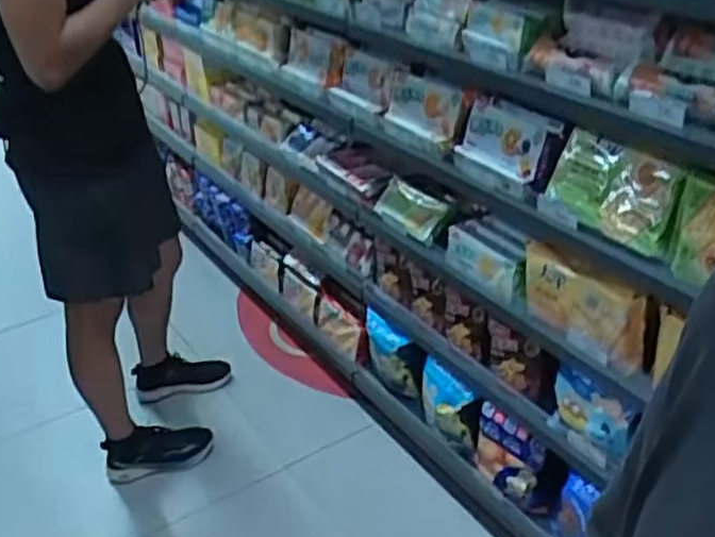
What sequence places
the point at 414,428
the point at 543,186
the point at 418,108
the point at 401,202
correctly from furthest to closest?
the point at 414,428 > the point at 401,202 > the point at 418,108 > the point at 543,186

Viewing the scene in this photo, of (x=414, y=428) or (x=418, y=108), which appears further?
(x=414, y=428)

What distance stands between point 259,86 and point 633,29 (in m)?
1.608

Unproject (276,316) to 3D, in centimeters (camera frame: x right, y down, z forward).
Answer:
(-27.5, 16.2, 266.9)

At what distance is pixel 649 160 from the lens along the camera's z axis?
52.62 inches

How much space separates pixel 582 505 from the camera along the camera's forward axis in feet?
5.169

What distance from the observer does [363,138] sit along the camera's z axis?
82.89 inches

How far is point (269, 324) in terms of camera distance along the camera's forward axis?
2.642m

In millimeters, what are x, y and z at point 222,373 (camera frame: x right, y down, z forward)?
(-429, 336, 2520)

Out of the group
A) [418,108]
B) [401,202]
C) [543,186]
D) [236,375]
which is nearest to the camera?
[543,186]

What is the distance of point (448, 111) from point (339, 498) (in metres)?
1.035

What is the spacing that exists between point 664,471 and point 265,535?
1.782m

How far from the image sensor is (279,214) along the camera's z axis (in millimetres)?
2614

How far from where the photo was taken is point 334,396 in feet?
7.767

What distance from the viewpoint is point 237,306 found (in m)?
2.757

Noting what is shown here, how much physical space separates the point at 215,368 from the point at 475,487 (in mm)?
947

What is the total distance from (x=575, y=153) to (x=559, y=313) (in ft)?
0.994

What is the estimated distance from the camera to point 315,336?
2516mm

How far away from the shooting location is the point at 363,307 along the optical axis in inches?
88.82

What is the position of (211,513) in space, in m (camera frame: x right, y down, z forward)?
(-0.376, 0.629, 2.030)

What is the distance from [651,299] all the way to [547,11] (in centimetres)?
55.3

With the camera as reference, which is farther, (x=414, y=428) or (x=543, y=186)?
(x=414, y=428)

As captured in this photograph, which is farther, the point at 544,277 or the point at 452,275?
the point at 452,275
